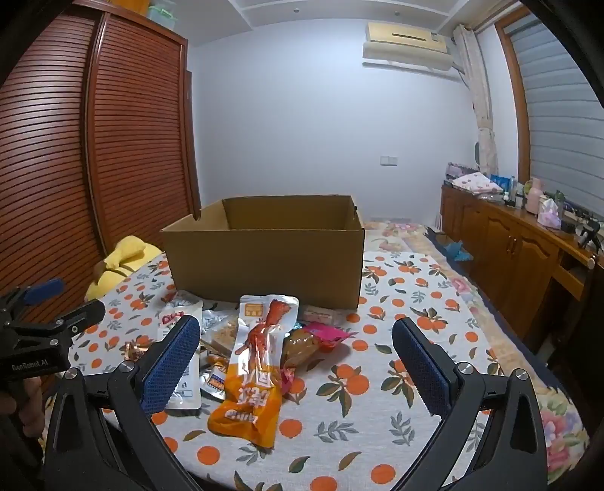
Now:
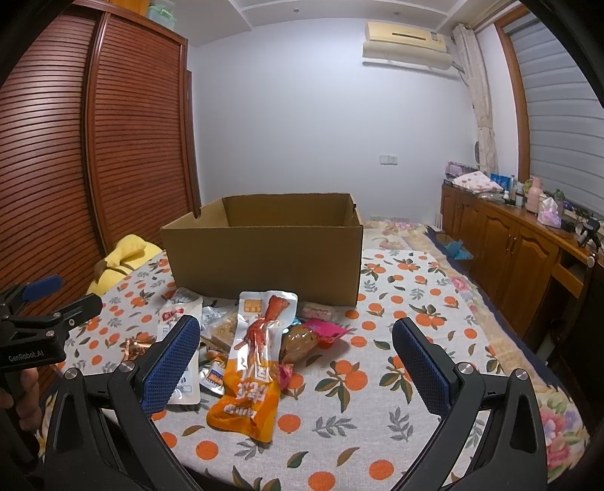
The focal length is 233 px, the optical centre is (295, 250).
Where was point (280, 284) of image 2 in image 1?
[281, 288]
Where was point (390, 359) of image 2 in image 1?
[391, 363]
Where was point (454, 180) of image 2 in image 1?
[454, 181]
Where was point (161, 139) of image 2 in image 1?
[161, 139]
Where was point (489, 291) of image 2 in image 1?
[489, 292]
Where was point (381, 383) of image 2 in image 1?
[383, 388]
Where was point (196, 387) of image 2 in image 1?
[197, 392]
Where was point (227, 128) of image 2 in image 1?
[227, 129]
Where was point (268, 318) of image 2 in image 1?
[269, 322]
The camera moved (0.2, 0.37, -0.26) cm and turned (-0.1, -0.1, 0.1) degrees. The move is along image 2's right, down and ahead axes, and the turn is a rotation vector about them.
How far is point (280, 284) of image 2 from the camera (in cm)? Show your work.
In image 1: (281, 288)
Lens distortion: small
Without the rotation = (281, 288) rotated by (0.1, 0.1, -0.1) degrees = (281, 288)
Parallax in y = 288 - 284 = 4 px, too small to triangulate
Depth by eye ≈ 33.4 cm
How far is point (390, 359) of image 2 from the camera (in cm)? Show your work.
In image 1: (391, 363)
Lens distortion: too large to triangulate
Depth by eye ≈ 23.1 cm
